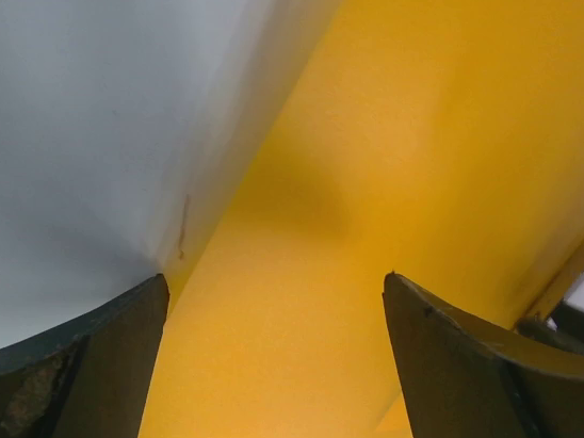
**Question:** Estimate the camera's range to the folder near (402, 168). A rough figure will do. Use a full sentence.
**Answer:** Looking through the camera, the folder near (402, 168) is about 173 mm away.

**Question:** Depth-wise, how much farther is the surface at (434, 231) than the surface at (191, 270)? A rough figure will do. Use a full sentence.
**Answer:** From the viewpoint, the surface at (434, 231) is farther than the surface at (191, 270) by approximately 51 mm.

**Question:** Let me know the depth of the surface at (20, 363). A rough figure will do. Use a full sentence.
**Answer:** The surface at (20, 363) appears at a camera distance of 71 mm.

**Question:** Along the viewing direction, how far away is the surface at (487, 290)? A rough figure will do. Use a full sentence.
**Answer:** In this image, the depth of the surface at (487, 290) is roughly 248 mm.

**Question:** distance from camera to the surface at (305, 80)? A rough figure will do. Use a full sentence.
**Answer:** From the viewpoint of this photo, the surface at (305, 80) is 137 mm away.

**Question:** Between the surface at (236, 122) and the surface at (567, 75), what's closest to the camera? Use a full sentence.
**Answer:** When the surface at (236, 122) and the surface at (567, 75) are compared by distance to the camera, the closer is the surface at (236, 122).

